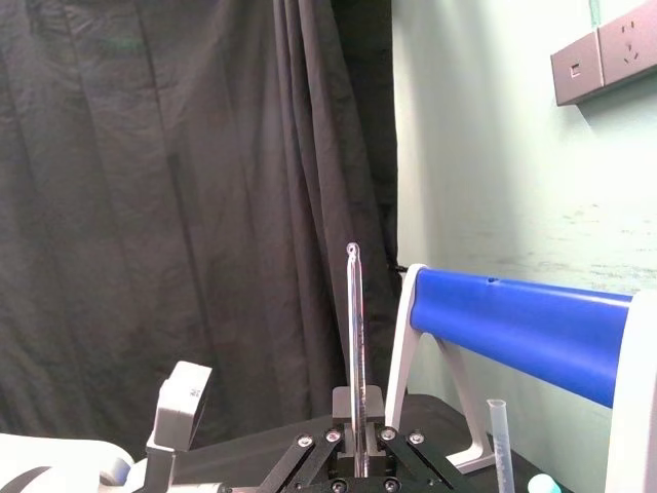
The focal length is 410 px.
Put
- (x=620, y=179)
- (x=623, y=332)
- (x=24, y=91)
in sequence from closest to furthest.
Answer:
(x=623, y=332)
(x=620, y=179)
(x=24, y=91)

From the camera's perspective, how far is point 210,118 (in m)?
1.13

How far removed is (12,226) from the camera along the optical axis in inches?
43.73

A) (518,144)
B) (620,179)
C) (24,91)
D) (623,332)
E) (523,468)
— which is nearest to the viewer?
(623,332)

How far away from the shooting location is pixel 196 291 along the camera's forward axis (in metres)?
1.15

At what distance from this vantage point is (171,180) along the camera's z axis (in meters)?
1.13

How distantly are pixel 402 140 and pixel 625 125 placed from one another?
2.375 feet

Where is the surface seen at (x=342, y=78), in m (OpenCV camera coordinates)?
(0.022, -0.384, 0.887)

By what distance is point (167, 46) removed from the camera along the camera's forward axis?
111.0 cm

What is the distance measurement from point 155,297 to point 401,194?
819mm

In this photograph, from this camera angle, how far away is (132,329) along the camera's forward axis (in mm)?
1146

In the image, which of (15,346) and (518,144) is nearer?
(518,144)

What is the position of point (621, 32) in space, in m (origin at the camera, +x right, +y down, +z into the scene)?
(0.398, -0.304, 0.552)

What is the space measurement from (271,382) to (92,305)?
0.55m

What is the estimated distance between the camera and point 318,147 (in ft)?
2.90

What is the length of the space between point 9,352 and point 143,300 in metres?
0.40

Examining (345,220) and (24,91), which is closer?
(345,220)

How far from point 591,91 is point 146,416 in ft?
4.27

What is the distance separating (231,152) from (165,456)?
0.98 metres

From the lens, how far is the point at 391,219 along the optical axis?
45.36 inches

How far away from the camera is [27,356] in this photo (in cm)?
113.0

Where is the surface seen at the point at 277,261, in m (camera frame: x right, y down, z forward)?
(-0.151, 0.023, 1.122)

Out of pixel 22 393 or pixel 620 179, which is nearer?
pixel 620 179
